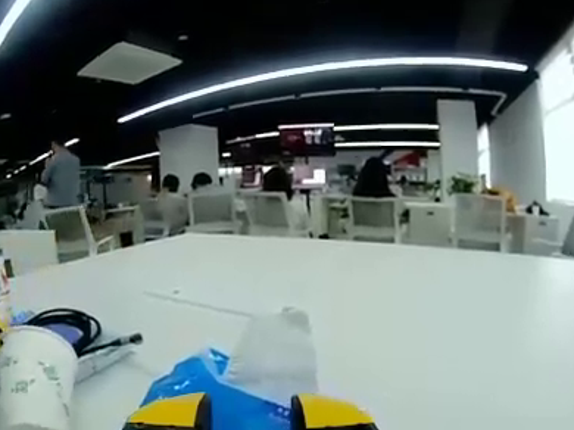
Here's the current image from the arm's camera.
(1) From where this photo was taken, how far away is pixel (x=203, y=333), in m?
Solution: 0.354 m
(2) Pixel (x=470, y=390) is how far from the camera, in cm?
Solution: 21.8 cm
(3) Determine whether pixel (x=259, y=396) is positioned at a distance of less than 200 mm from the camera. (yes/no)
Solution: yes
